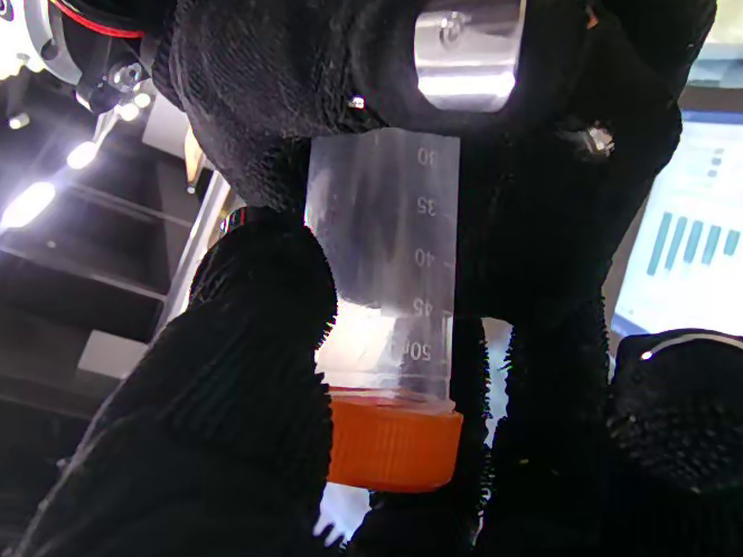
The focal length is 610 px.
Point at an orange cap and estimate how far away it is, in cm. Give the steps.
Location: (394, 439)
Edge pixels: (382, 490), (398, 401)
Size in the image = sqrt((398 - 382)**2 + (490 - 401)**2) = 90 px
True size ~ 1.7 cm
Distance from the camera = focal length * true size / size in the image = 610 * 1.7 / 90 = 11.5 cm
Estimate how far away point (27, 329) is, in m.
3.83
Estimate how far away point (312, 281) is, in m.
0.10
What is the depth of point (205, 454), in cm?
6.9
